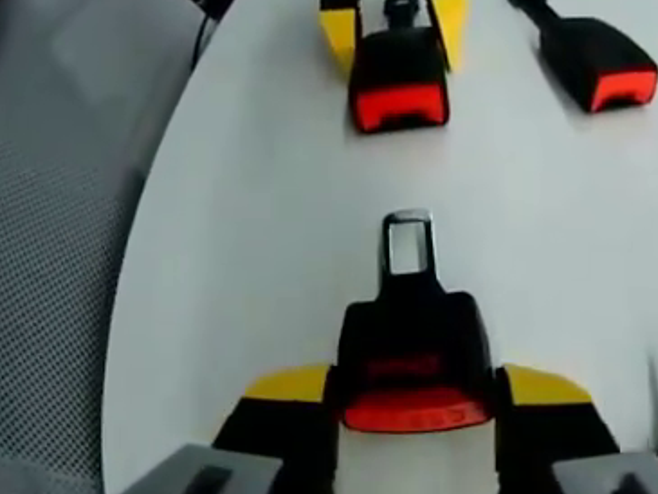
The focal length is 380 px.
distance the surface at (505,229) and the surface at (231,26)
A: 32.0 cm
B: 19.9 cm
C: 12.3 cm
A
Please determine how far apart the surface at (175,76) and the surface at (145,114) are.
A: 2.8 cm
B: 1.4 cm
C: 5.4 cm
C
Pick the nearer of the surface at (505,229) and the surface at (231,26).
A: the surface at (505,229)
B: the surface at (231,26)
A
